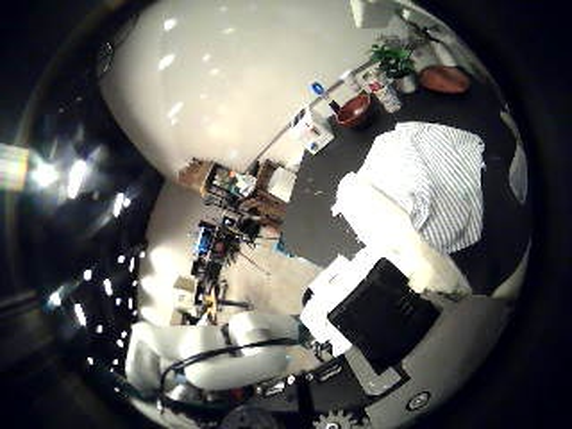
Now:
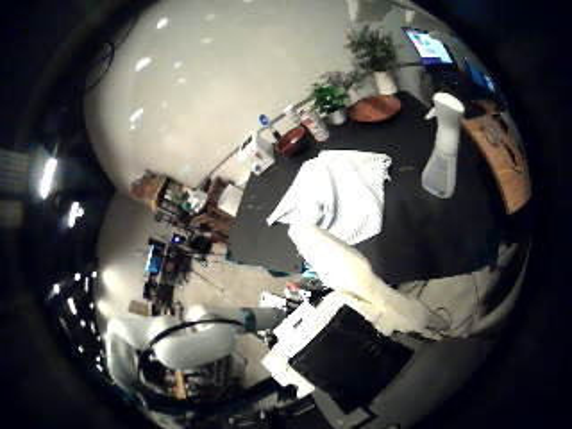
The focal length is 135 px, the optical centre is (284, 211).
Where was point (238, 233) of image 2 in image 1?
[294, 219]
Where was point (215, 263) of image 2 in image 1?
[263, 247]
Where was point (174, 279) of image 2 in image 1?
[222, 259]
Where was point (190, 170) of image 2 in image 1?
[237, 155]
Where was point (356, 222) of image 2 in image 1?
[458, 221]
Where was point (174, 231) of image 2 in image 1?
[224, 214]
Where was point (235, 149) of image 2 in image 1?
[285, 125]
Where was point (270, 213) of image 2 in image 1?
[334, 200]
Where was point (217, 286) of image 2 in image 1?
[263, 270]
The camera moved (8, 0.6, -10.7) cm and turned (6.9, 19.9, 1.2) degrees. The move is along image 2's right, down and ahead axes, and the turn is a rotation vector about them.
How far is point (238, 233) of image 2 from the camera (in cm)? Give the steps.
In image 1: (294, 219)
Lens distortion: small
With the camera's turn undone = (294, 219) rotated by (-6.9, -19.9, -1.2) degrees = (246, 237)
Shift in x = 246 - 238 = 8 px, too small to triangulate
Estimated depth: about 75.0 cm
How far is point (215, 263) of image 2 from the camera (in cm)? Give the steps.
In image 1: (263, 247)
Lens distortion: too large to triangulate
Estimated depth: about 234.8 cm
